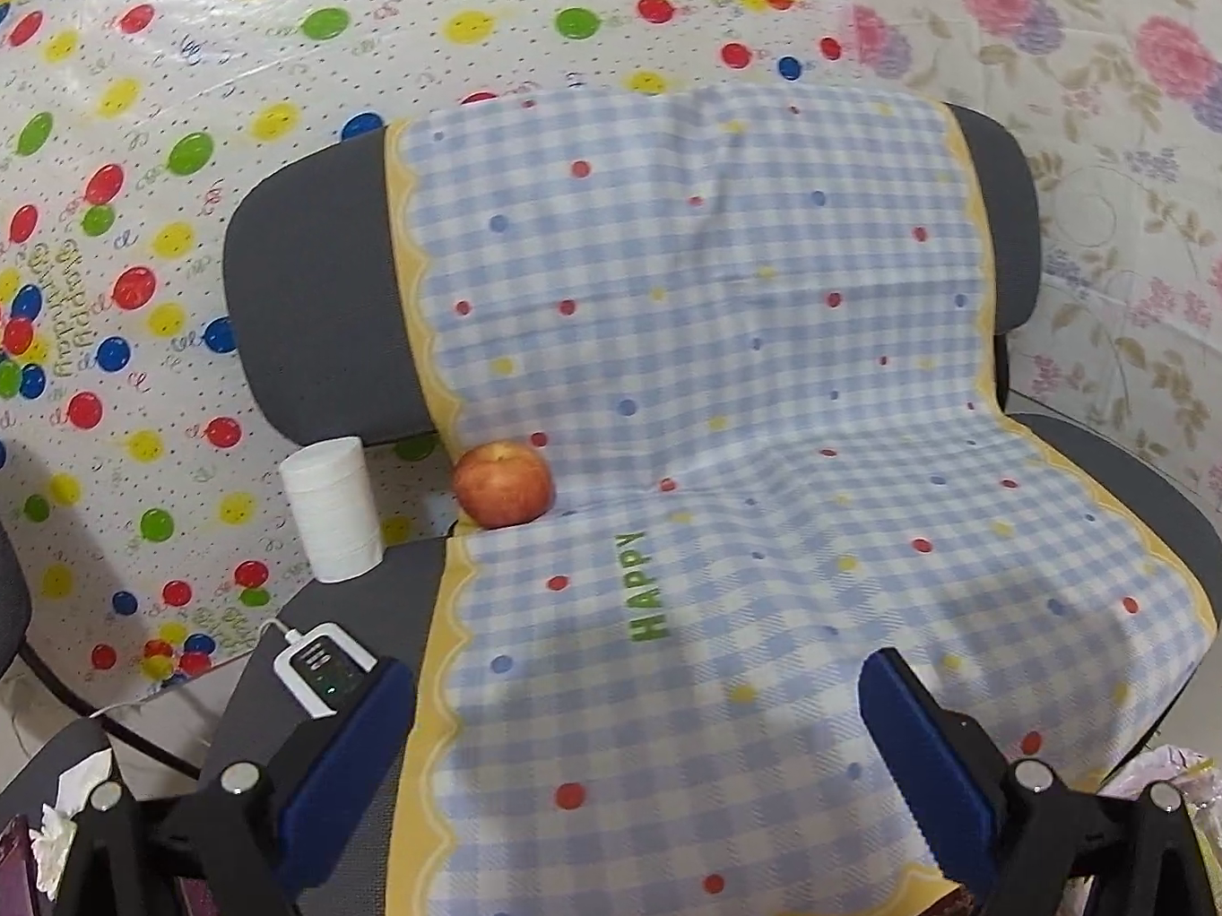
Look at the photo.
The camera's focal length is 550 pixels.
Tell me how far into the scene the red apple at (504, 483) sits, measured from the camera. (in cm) I'd say 43.2 cm.
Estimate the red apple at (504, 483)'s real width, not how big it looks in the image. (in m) 0.082 m, roughly.
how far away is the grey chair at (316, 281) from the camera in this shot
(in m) Around 0.374 m.
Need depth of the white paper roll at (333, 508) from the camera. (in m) It's 0.393 m away.
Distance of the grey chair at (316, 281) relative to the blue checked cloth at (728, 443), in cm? ~40.0 cm
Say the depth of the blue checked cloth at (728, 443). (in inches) Looks like 20.3 in.
